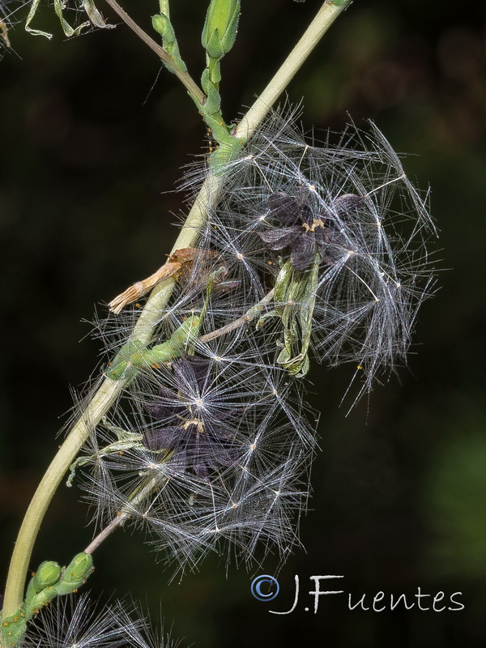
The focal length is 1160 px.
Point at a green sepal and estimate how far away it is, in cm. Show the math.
Location: (296, 314)
Edge pixels: (288, 261), (295, 376)
Size in pixels = √((295 − 288)² + (376 − 261)²) = 115 px
Physical size ≈ 1.1 cm
Depth = focal length × physical size ÷ size in pixels = 1160 × 1.1 ÷ 115 = 11.1 cm
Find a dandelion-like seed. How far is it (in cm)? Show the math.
Location: (337, 237)
Edge pixels: (283, 116), (388, 368)
Size in pixels = √((388 − 283)² + (368 − 116)²) = 273 px
Physical size ≈ 2.6 cm
Depth = focal length × physical size ÷ size in pixels = 1160 × 2.6 ÷ 273 = 11.0 cm
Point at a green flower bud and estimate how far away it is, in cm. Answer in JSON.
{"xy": [74, 574], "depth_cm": 10.9}
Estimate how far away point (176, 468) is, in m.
0.111
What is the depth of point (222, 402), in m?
0.111
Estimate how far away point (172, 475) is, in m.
0.111
